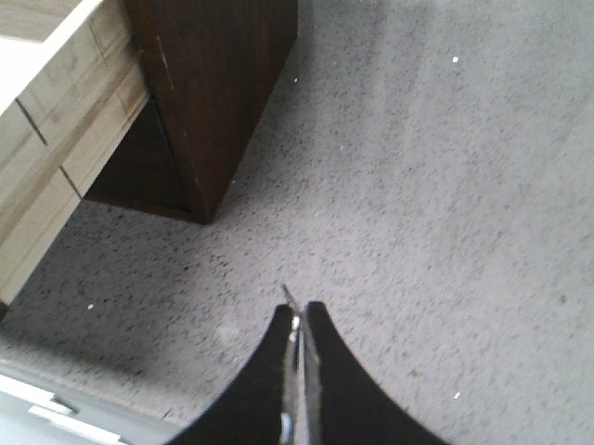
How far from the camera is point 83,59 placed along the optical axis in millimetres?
186

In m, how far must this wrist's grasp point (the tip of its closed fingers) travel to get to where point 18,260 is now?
0.125

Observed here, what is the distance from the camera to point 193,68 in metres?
0.249

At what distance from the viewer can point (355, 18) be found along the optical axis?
19.68 inches

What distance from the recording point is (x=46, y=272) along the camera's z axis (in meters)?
0.312

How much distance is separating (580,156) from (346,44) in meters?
0.241

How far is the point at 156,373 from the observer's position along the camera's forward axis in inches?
10.75

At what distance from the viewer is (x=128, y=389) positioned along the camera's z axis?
26.7 centimetres

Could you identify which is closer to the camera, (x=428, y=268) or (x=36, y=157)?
(x=36, y=157)

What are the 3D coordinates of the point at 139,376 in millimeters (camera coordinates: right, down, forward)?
(-95, 97, 272)

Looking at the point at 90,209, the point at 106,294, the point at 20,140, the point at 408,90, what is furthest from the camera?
the point at 408,90

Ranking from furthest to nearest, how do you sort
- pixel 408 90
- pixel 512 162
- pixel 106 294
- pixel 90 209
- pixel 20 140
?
pixel 408 90, pixel 512 162, pixel 90 209, pixel 106 294, pixel 20 140

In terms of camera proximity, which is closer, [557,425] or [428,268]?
[557,425]

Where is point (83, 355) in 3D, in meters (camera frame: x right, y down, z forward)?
(-0.132, 0.087, 0.279)

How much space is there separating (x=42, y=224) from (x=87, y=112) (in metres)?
0.051

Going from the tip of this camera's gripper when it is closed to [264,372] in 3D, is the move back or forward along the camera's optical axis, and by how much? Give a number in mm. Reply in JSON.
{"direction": "back", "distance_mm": 35}

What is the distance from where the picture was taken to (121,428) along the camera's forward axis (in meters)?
0.255

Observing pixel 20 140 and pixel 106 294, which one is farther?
pixel 106 294

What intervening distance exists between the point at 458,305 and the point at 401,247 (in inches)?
2.14

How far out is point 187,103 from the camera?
25.3 cm

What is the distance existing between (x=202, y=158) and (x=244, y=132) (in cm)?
8.3

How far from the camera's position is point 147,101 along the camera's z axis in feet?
0.784

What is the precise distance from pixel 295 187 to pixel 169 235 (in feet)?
0.333

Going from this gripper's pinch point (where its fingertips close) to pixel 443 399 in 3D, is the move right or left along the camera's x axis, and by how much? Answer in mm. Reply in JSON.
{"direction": "right", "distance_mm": 81}

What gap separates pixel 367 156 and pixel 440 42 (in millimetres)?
184

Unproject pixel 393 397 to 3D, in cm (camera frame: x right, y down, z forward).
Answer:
(5.4, 10.7, 26.4)

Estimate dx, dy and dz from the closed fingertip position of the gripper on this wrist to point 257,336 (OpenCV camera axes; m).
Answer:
(-0.028, 0.046, 0.169)
